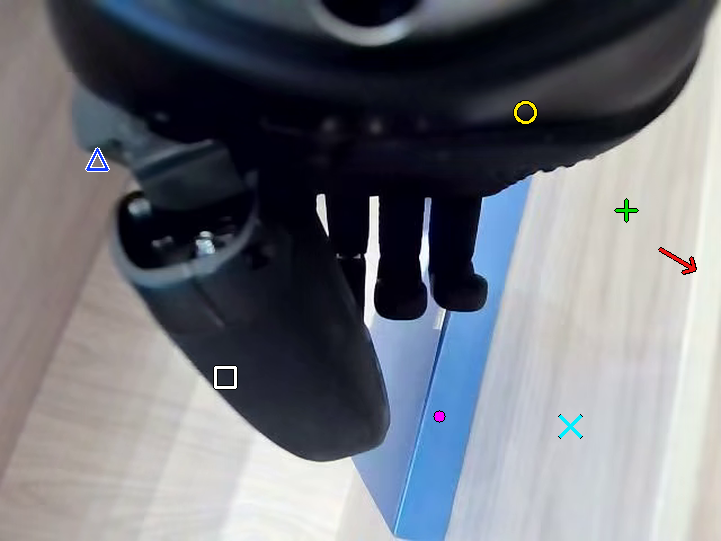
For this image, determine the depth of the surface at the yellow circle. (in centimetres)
4.8 centimeters
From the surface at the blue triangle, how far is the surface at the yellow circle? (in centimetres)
45.8 centimeters
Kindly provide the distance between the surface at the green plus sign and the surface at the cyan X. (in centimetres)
11.4 centimeters
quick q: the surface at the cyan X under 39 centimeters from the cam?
yes
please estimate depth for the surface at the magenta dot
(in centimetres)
22.8 centimeters
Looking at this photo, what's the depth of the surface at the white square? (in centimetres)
6.5 centimeters
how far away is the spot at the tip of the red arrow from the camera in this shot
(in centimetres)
13.7 centimeters
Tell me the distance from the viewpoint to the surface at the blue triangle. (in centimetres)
36.6 centimeters
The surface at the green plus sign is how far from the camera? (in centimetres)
17.6 centimeters
